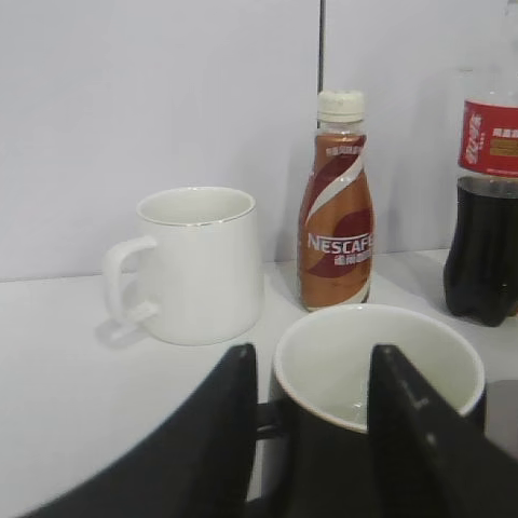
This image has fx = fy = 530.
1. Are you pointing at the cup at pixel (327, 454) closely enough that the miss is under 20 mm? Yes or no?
no
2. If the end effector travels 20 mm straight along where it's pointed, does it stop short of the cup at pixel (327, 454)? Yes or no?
yes
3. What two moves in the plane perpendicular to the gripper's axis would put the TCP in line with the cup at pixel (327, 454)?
right by 6 mm, then down by 52 mm
